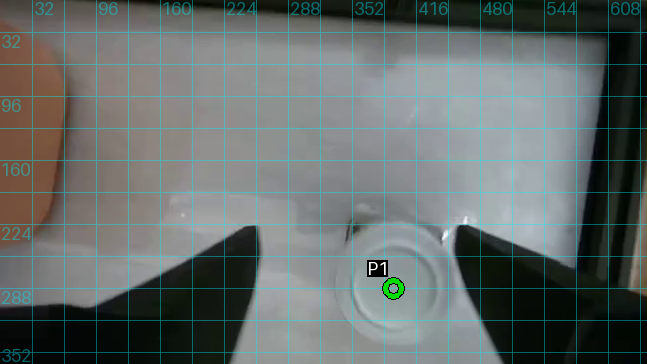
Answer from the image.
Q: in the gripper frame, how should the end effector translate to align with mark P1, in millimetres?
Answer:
16 millimetres right / 27 millimetres down
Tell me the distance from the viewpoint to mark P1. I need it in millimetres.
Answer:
127 millimetres
